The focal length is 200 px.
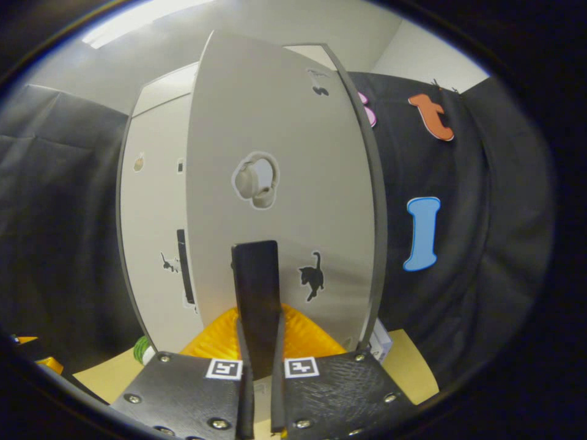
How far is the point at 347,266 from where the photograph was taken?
6.70 inches

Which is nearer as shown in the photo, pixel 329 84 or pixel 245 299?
pixel 245 299

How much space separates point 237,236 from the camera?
0.450 feet

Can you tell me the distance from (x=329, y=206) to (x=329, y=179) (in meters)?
0.027

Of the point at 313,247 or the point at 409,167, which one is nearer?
the point at 313,247

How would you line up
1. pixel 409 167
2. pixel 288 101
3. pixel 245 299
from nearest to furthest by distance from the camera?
pixel 245 299 → pixel 288 101 → pixel 409 167

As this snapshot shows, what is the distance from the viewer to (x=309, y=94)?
164 millimetres

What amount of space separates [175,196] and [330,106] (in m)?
0.176

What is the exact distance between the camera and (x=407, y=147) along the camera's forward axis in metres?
0.542

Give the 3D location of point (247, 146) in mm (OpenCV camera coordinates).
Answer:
(-35, -67, 142)

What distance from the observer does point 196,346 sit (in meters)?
0.075

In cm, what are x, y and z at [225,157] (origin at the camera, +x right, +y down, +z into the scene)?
(-4.9, -5.4, 13.5)

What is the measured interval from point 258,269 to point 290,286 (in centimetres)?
4.9

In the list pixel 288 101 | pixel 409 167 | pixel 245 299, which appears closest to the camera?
pixel 245 299

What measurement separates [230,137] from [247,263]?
10.9cm

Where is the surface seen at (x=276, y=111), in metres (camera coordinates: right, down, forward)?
(-0.011, -0.112, 0.153)

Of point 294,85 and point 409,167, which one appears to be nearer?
point 294,85

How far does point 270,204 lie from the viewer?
149mm

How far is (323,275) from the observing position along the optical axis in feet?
0.541

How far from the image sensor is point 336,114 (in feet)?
0.554

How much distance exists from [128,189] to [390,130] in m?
0.719

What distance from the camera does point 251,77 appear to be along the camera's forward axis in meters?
0.143

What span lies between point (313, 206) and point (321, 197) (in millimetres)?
12
